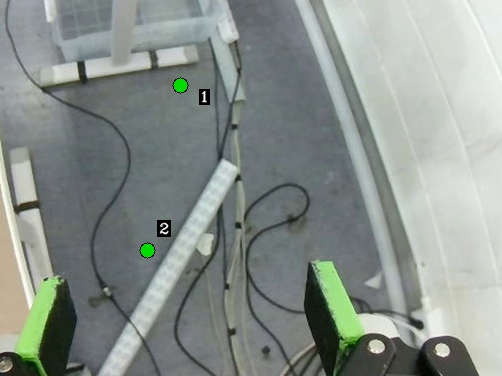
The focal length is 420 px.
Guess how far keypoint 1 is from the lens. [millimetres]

1272mm

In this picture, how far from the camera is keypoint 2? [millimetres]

1146mm

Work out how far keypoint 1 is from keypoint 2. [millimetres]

521mm

